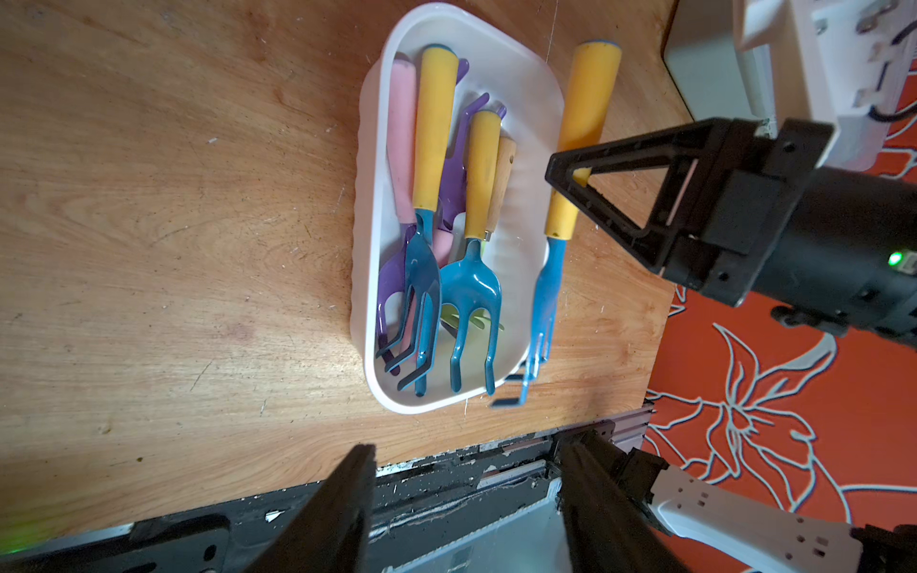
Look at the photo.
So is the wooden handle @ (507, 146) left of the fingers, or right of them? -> right
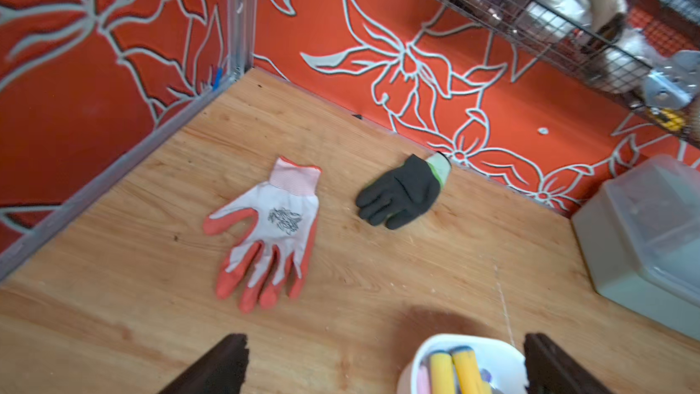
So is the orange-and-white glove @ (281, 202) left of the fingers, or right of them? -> left
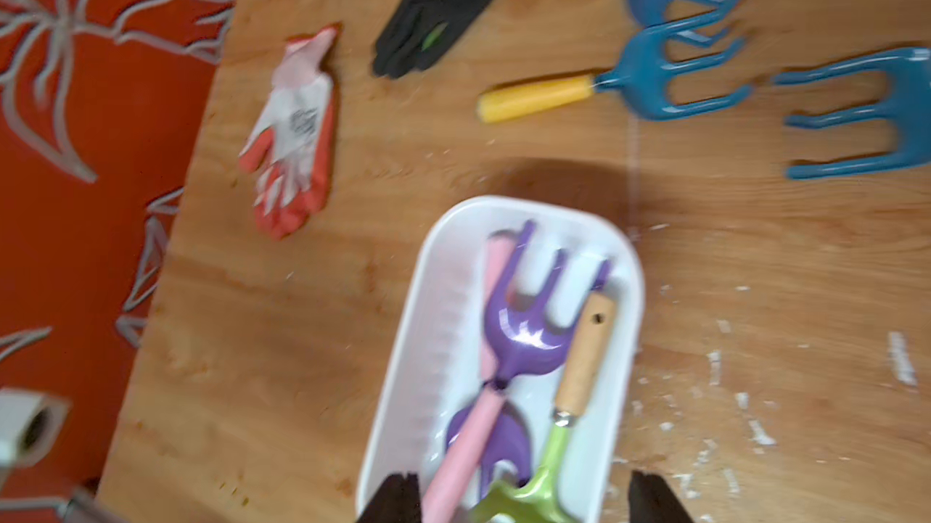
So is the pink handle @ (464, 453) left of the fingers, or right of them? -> left
